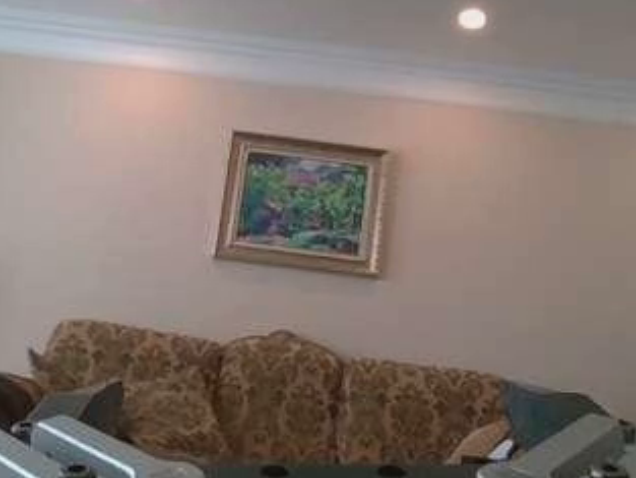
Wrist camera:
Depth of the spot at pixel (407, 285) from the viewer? 3.82 metres
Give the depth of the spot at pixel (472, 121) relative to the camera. 4.04 metres
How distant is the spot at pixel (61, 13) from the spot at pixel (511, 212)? 2.47 metres
